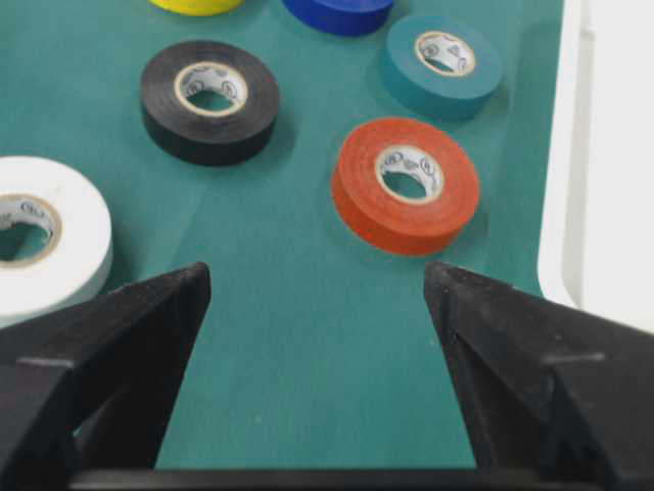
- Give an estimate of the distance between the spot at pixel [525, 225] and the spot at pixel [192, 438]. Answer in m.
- About 0.206 m.
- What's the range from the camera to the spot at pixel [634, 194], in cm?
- Roughly 38.6 cm.
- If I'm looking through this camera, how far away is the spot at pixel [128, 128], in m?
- 0.334 m or so.
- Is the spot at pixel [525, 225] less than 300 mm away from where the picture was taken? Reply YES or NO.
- NO.
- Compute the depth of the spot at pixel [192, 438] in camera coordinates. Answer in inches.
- Close to 10.3 in.
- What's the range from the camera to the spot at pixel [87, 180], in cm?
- I'd estimate 29.1 cm.
